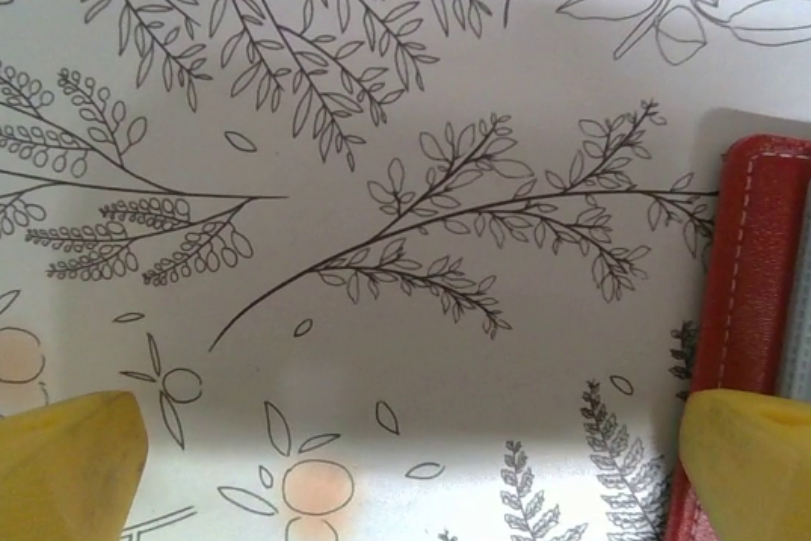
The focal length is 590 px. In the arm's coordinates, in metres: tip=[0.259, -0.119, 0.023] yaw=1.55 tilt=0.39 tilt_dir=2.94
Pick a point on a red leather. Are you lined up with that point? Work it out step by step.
Red leather: pixel (769, 168)
Where the gripper would land: (429, 387)
Offset right in the picture ≈ 0.057 m
Offset up in the picture ≈ 0.037 m
Picture right, in the arm's axes = (cos(yaw), sin(yaw)) = (cos(1.55), sin(1.55)) = (0.021, 1.000)
Picture up, in the arm's axes = (-sin(yaw), cos(yaw)) = (-1.000, 0.021)
Move = offset right × picture right + offset up × picture up = 0.057 × (0.021, 1.000) + 0.037 × (-1.000, 0.021) = (-0.036, 0.058) m
Target = tip + move = (0.259, -0.119) + (-0.036, 0.058) = (0.223, -0.061) m
Distance to move = √((-0.036)² + 0.058²) = 0.068 m
Lined up (within 0.02 m)? 0.068 ≥ 0.02, so no
